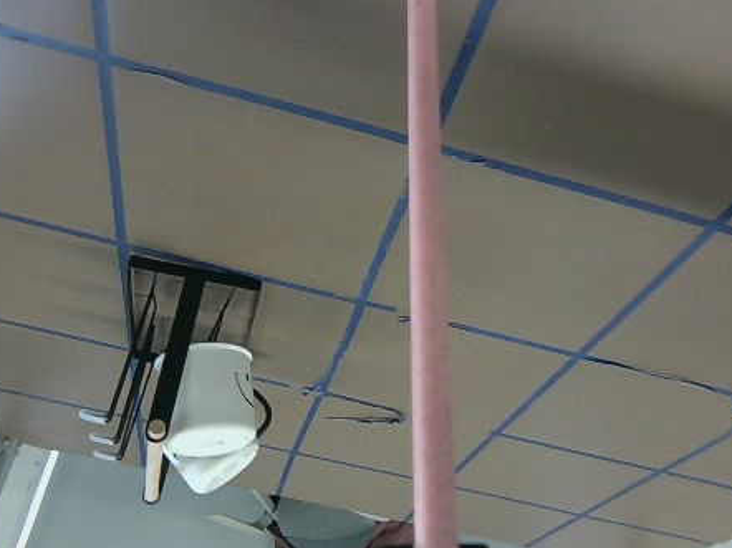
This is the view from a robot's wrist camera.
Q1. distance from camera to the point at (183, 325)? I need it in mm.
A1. Approx. 729mm.

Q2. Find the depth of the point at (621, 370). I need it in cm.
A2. Approx. 81.7cm.

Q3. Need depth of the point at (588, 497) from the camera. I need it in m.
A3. Approx. 1.165m.

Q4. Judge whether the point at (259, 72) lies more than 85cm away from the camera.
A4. No.

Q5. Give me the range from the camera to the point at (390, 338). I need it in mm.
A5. Approx. 832mm.

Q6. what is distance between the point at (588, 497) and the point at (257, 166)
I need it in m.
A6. Approx. 0.816m.

